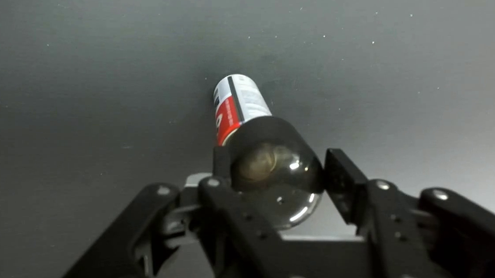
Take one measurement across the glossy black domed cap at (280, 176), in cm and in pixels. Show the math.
True span ≈ 5.9 cm
Opposite edges: (237, 130), (313, 210)
Apparent span = √((313 - 237)² + (210 - 130)²) = 110 px
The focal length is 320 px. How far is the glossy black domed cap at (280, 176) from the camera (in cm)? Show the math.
Distance = focal length × true span / apparent span = 320 × 5.9 / 110 = 17.2 cm
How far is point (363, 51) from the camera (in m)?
0.365
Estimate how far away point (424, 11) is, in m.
0.350
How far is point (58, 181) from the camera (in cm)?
41.5
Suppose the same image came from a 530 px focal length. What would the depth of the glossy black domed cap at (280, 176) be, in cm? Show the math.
Distance = focal length × true span / apparent span = 530 × 5.9 / 110 = 28.4 cm
